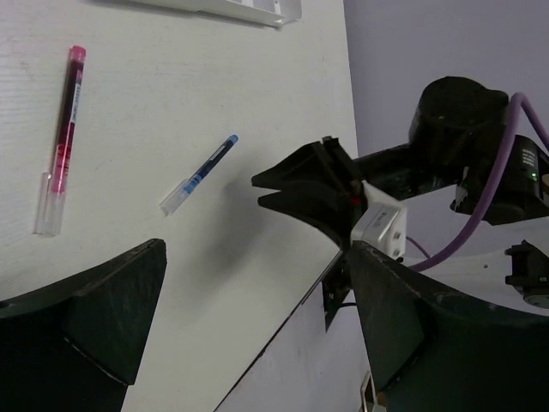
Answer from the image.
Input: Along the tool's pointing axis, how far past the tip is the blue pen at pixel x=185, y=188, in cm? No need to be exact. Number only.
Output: 16
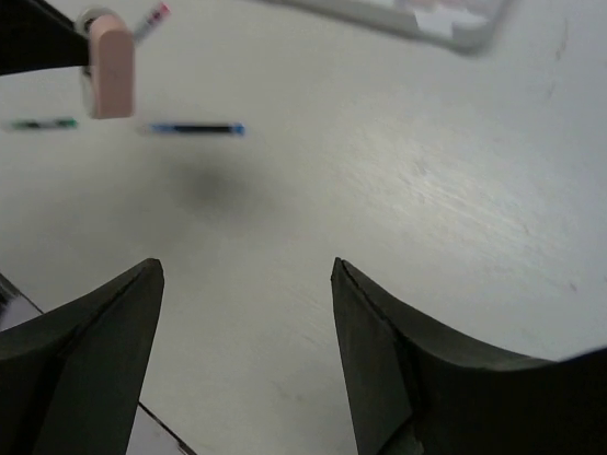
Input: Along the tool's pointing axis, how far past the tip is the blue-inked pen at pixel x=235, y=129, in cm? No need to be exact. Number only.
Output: 28
